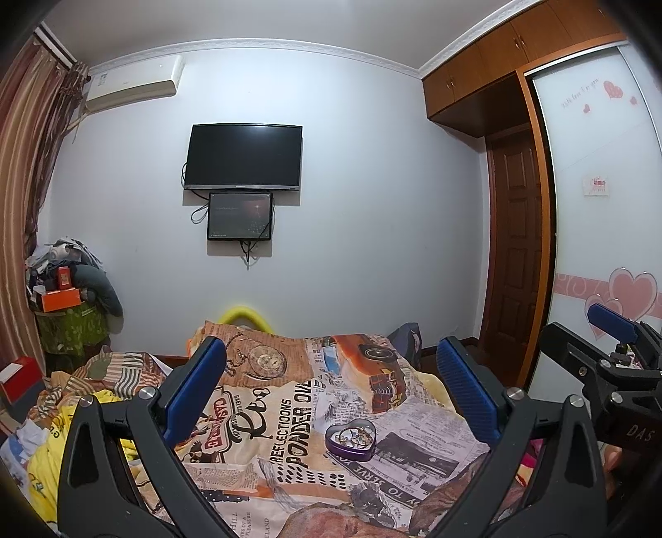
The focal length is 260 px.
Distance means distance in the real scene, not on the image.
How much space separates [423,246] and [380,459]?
67.43 inches

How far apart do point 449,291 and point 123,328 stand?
257.5 cm

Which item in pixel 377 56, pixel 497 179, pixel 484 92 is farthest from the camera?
pixel 497 179

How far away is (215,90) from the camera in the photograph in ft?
4.321

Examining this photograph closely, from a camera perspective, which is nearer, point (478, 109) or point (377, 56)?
point (478, 109)

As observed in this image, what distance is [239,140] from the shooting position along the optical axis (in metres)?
1.360

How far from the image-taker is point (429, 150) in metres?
1.819

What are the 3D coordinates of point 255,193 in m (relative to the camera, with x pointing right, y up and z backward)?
(-0.452, 0.438, -1.430)

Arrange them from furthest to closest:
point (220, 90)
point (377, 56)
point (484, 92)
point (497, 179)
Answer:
point (497, 179), point (377, 56), point (220, 90), point (484, 92)

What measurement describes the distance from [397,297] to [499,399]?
1853mm

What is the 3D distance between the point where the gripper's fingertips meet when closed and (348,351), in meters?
0.844

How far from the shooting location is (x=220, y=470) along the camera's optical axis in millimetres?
298

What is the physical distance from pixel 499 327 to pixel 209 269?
2335mm

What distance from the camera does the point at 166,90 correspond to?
1176 mm

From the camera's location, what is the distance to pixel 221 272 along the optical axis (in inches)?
58.43

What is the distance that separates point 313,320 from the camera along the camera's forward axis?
5.528ft

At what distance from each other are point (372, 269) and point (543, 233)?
45.27 inches

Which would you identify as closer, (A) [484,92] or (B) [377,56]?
(A) [484,92]

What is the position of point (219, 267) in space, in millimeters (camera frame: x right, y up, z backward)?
(-699, -6, -1476)

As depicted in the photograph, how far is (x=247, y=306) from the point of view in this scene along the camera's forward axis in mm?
1550

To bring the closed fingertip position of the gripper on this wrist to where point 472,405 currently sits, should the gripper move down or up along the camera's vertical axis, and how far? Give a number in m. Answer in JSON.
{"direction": "down", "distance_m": 0.018}

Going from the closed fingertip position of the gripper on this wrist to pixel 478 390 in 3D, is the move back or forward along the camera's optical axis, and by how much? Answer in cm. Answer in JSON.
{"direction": "back", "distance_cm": 5.6}

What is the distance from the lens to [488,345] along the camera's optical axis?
6.383 feet

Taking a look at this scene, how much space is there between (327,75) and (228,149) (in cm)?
95.9

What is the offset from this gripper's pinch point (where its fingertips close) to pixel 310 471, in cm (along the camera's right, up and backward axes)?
(-3.6, -31.6, -20.1)

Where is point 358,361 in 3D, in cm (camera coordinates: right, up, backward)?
(9.6, -33.7, -86.4)

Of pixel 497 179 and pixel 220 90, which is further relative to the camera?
pixel 497 179
